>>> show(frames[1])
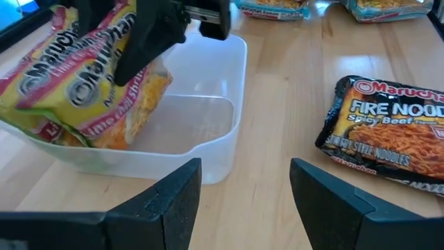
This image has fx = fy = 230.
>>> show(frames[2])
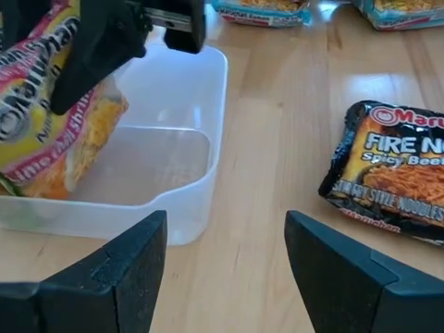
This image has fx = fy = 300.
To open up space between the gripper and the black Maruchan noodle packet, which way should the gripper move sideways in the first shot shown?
left
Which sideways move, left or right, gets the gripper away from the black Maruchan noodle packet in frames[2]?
left
